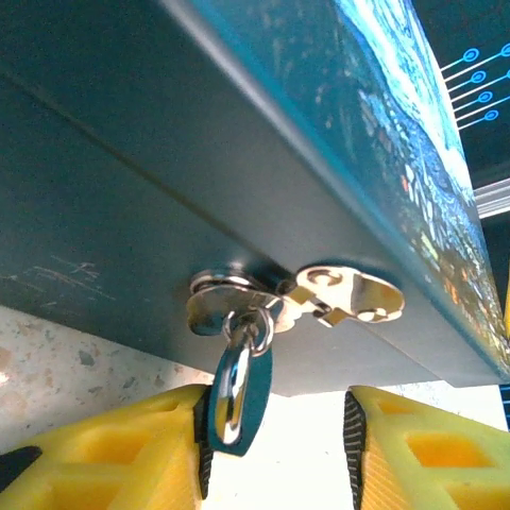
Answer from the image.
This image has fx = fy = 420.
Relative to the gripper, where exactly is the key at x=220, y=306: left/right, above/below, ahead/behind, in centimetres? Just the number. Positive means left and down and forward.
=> +1.0, -3.2, -0.8
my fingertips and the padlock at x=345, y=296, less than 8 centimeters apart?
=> Yes
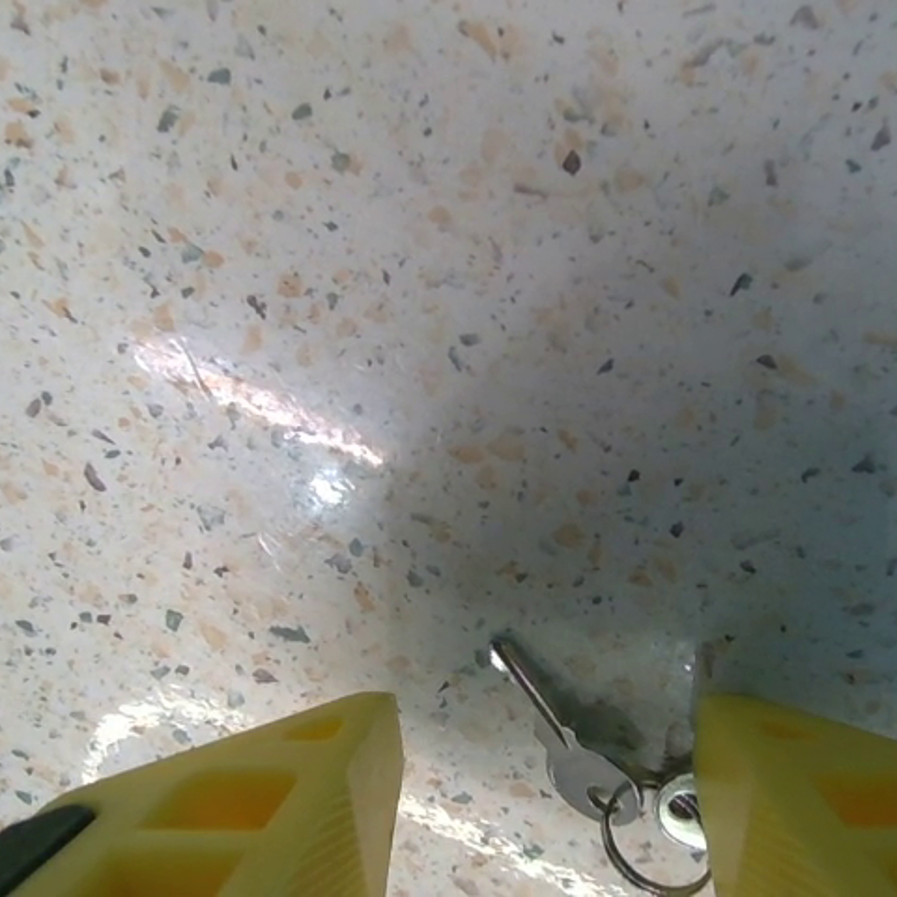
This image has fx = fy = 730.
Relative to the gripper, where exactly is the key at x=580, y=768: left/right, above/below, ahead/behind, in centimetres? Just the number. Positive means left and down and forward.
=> -0.5, +1.2, +0.4
